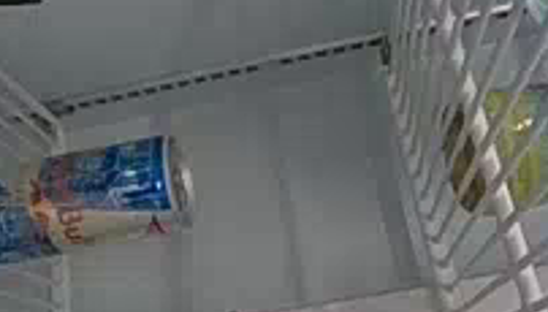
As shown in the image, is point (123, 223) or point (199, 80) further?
point (199, 80)

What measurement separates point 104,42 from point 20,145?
11.6cm

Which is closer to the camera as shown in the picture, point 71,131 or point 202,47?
point 202,47

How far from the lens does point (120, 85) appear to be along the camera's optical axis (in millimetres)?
470

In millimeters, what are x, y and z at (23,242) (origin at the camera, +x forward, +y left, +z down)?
(301, 131, 45)

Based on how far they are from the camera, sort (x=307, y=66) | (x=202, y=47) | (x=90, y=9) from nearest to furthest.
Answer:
(x=90, y=9)
(x=202, y=47)
(x=307, y=66)

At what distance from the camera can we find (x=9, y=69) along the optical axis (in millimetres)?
422

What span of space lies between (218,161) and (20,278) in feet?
0.593

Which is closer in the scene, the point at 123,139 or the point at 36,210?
the point at 36,210

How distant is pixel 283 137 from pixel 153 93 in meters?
0.113

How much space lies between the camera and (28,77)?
0.437 metres

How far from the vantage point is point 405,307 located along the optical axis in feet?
1.353

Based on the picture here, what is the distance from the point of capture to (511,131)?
11.29 inches

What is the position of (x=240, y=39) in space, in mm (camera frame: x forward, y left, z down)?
(438, 25, -86)

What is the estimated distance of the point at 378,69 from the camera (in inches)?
19.11

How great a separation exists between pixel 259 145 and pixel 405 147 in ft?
0.402

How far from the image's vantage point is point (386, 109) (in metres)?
0.488

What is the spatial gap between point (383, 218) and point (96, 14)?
0.258m

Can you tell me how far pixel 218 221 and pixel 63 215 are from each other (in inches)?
7.61

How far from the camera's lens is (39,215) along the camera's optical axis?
0.295 meters

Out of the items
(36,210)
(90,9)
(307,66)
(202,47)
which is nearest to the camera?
(36,210)

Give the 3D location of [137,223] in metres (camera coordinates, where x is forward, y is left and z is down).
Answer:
(0.297, 0.070, 0.035)

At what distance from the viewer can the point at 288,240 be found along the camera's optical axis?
0.465 metres
